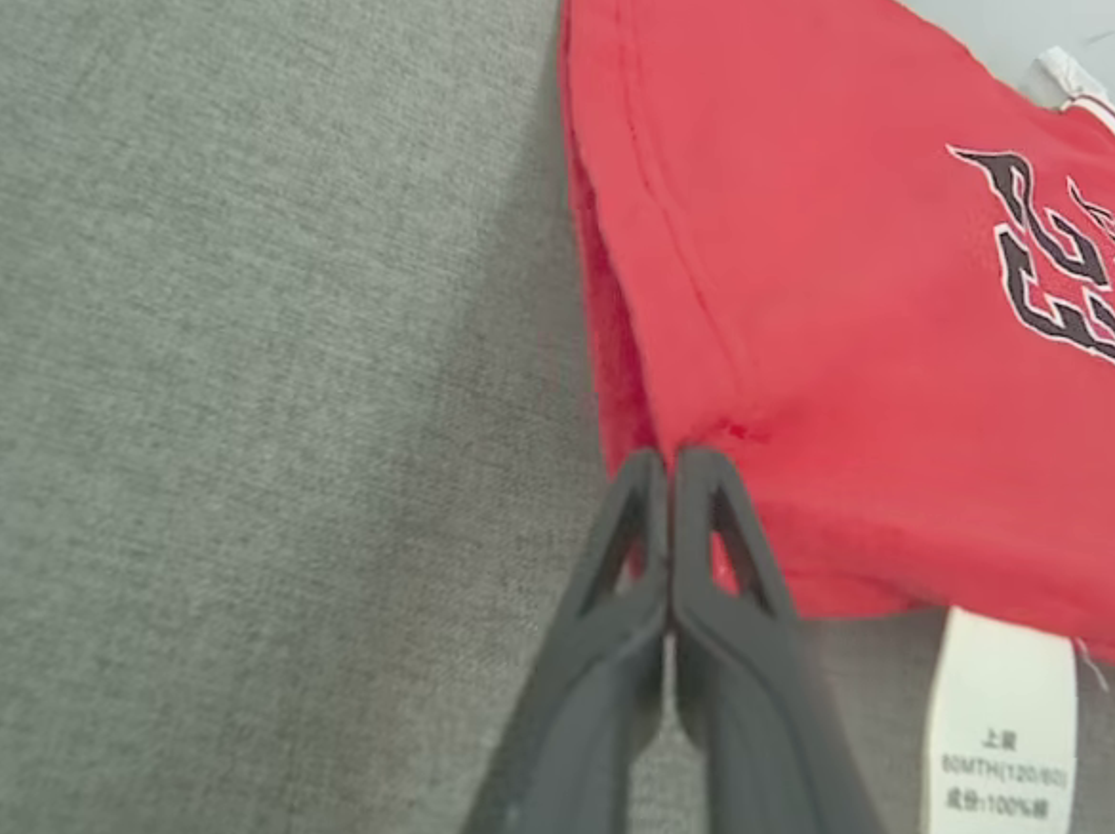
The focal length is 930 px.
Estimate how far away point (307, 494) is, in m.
0.14
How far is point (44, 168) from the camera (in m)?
0.14
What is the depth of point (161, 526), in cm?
12.8
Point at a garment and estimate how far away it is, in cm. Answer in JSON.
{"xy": [934, 299], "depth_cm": 22.1}
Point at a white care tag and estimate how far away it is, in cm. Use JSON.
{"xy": [1003, 686], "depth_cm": 13.2}
